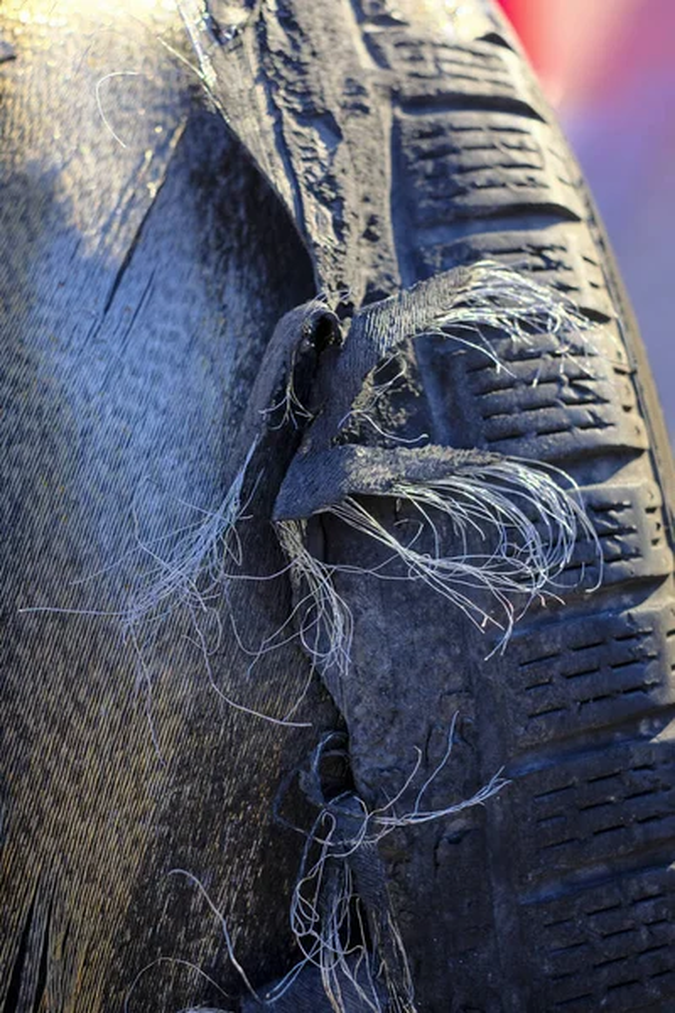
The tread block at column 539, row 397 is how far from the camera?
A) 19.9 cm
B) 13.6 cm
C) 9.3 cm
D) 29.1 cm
D
